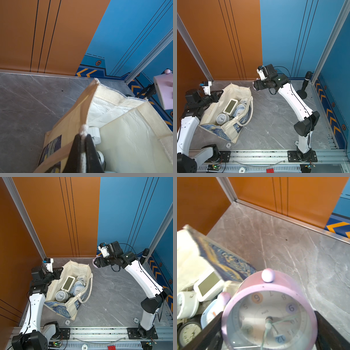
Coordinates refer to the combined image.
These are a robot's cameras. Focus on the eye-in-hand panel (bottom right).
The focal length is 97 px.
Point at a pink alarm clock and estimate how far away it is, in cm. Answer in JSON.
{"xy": [269, 312], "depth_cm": 9.4}
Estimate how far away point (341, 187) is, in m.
0.316
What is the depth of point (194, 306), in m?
0.323
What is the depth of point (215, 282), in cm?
33.5
